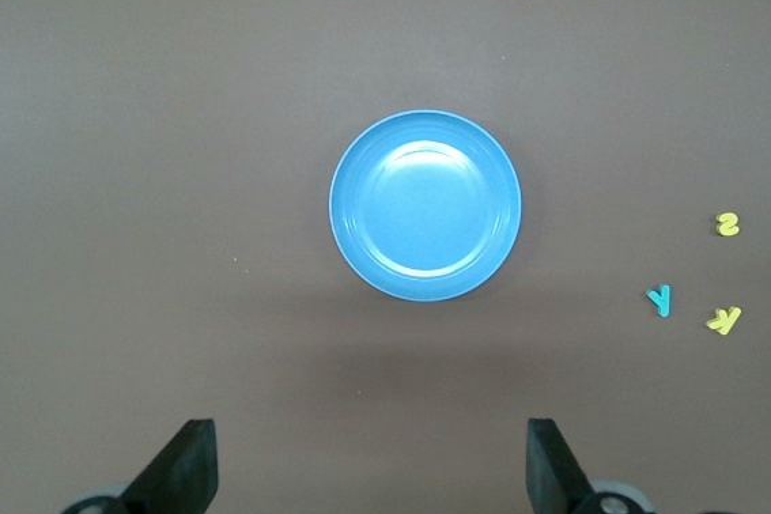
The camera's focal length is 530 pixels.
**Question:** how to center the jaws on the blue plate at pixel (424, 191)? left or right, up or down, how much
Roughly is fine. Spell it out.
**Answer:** three centimetres right, then seven centimetres up

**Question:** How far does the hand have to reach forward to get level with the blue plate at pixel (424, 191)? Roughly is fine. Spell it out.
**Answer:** forty centimetres

